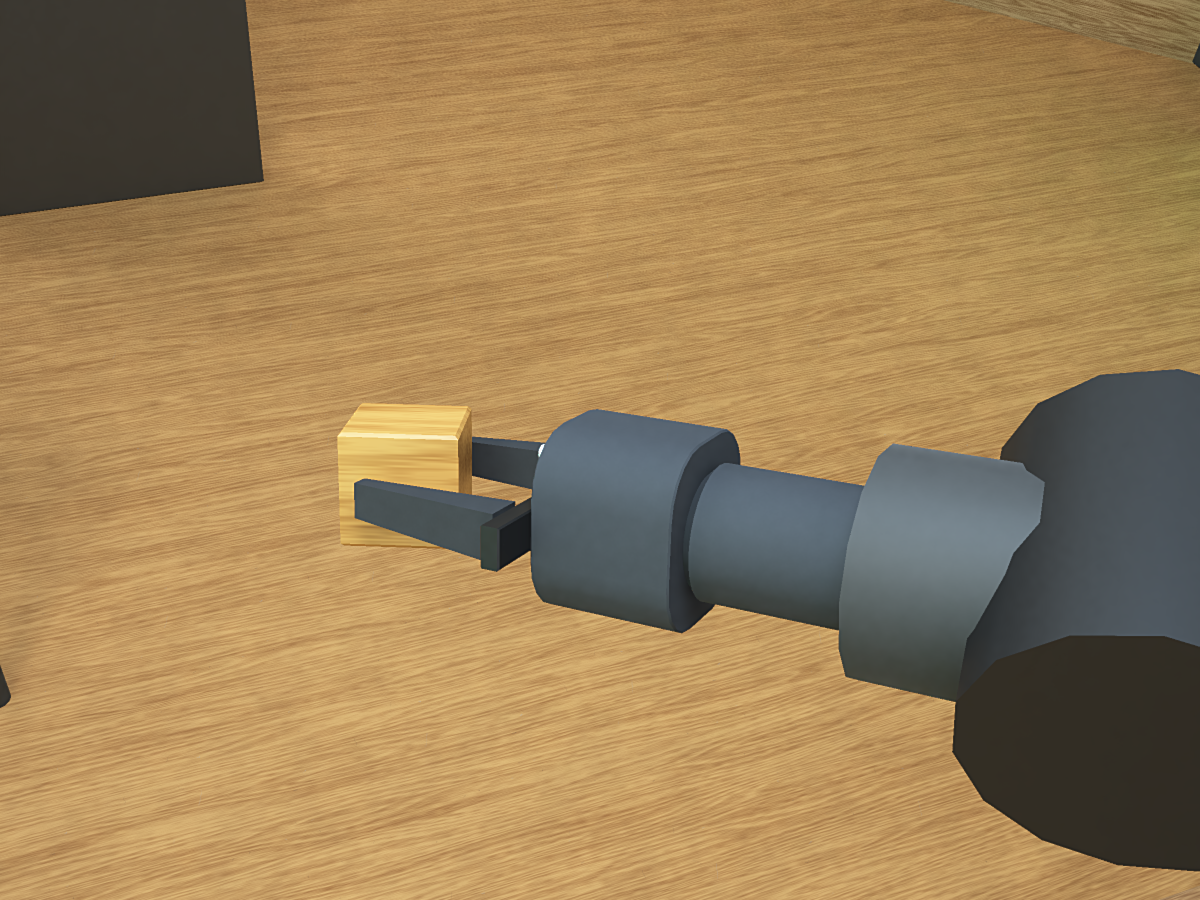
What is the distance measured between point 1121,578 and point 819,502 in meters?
0.087

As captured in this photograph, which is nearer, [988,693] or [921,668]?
[988,693]

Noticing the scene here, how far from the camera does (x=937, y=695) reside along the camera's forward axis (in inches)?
14.21

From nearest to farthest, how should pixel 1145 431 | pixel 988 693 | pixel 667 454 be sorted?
pixel 988 693, pixel 1145 431, pixel 667 454

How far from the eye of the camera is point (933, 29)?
2.830m

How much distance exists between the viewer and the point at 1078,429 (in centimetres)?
35.5

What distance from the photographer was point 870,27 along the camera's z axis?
2814 mm

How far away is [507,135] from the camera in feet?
7.966

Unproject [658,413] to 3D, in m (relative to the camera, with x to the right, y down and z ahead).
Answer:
(0.081, -0.051, 1.959)

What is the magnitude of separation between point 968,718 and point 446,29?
2.521m

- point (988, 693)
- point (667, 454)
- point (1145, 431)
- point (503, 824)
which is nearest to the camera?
point (988, 693)

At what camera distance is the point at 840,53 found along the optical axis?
8.953ft

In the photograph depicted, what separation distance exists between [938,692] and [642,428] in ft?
0.359

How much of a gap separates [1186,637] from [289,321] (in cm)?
184.4

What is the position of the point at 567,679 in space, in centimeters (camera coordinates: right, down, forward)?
(-3.7, 26.4, 162.6)

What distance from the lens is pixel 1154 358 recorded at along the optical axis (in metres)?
2.135

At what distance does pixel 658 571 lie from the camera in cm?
38.3

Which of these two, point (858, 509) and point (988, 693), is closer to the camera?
point (988, 693)

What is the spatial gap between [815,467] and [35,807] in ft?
3.418

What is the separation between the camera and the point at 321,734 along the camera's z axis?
1.547 meters

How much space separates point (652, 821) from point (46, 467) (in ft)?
2.935

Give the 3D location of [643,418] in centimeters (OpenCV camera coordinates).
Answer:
(1.3, -0.9, 41.4)
